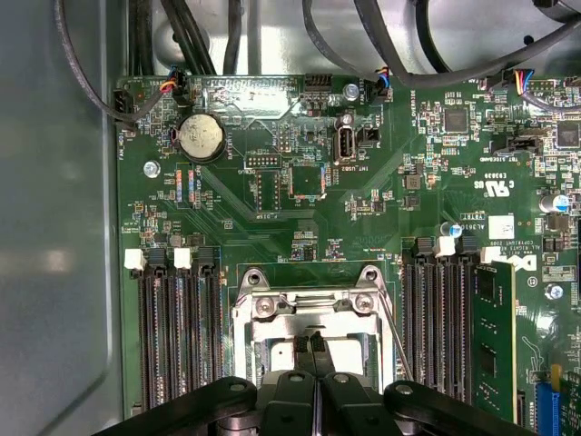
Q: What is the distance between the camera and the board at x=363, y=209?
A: 173 millimetres.
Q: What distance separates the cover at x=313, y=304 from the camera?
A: 165 millimetres.
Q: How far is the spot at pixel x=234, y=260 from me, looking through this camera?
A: 169 millimetres.
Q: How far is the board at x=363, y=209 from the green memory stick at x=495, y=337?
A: 80 millimetres.
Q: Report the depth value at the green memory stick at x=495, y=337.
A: 154 millimetres.
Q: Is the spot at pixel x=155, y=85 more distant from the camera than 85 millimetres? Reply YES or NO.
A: YES.
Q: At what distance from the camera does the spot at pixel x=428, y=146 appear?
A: 174 millimetres.
